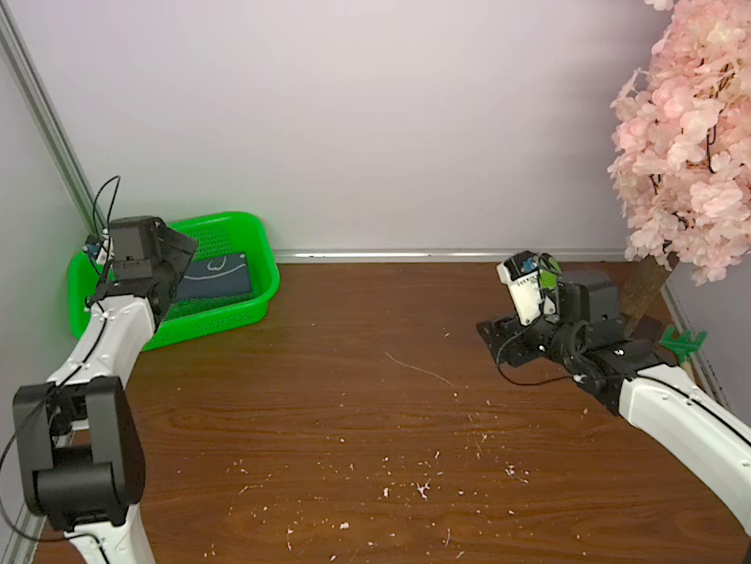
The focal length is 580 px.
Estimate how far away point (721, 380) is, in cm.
108.0
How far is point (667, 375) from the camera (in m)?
0.582
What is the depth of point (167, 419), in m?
0.997
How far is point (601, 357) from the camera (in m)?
0.621
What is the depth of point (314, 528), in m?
0.875
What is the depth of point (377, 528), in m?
0.875
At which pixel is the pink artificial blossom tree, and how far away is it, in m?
(737, 125), 0.689 m
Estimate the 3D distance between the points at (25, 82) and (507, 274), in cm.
81.8
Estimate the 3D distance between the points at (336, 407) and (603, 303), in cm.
50.3
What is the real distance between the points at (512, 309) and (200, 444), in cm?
55.8
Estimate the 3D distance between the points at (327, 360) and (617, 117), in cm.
62.0
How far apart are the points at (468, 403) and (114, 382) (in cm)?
64.8
